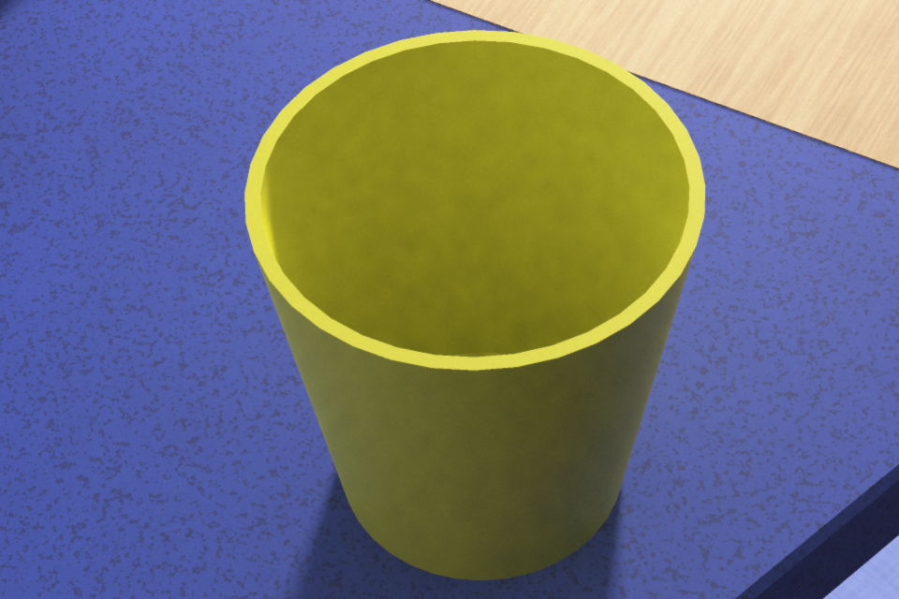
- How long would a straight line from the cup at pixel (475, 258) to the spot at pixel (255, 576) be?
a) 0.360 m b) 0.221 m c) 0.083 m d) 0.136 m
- c
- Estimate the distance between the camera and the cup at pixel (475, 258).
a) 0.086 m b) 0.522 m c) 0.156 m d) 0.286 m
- b
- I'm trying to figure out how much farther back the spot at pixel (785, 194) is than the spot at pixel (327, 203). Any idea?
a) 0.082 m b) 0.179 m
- a
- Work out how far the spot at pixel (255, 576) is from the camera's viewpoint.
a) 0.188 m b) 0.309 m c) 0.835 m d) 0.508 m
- d
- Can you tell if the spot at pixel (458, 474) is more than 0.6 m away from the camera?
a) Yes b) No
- b
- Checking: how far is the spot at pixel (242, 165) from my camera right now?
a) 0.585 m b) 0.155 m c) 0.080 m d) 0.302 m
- a
